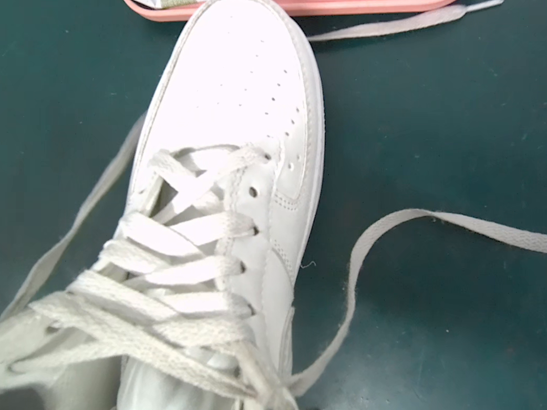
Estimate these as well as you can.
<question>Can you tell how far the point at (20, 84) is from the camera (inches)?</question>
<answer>10.3 inches from the camera.</answer>
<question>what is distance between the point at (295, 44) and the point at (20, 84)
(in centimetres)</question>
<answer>My estimate is 21.2 centimetres.</answer>
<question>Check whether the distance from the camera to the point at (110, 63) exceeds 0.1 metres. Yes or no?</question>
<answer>Yes.</answer>
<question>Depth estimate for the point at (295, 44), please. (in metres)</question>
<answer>Somewhere near 0.167 metres.</answer>
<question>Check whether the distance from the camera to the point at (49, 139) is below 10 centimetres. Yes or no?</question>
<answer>No.</answer>
